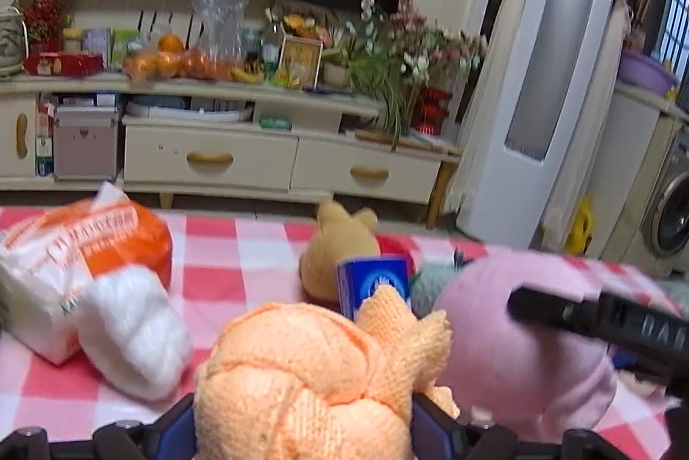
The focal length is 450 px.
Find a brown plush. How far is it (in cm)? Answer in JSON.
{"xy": [341, 236], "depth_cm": 34.2}
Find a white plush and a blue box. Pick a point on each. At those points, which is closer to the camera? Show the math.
White plush: at (136, 341), depth ≈ 23.3 cm
Blue box: at (358, 275), depth ≈ 31.9 cm
Compare the depths: 23.3 < 31.9
Answer: white plush
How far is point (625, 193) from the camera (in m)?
1.553
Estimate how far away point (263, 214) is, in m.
1.417
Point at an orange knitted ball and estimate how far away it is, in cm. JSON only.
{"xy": [301, 395], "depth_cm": 11.4}
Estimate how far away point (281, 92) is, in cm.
122.6
